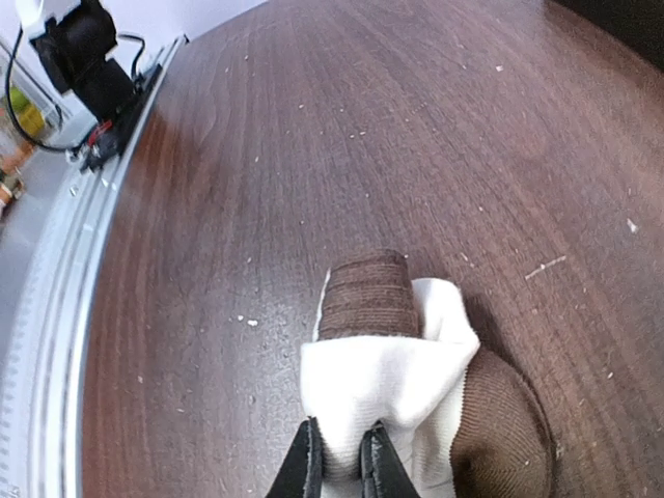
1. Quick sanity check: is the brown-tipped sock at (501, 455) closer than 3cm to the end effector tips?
no
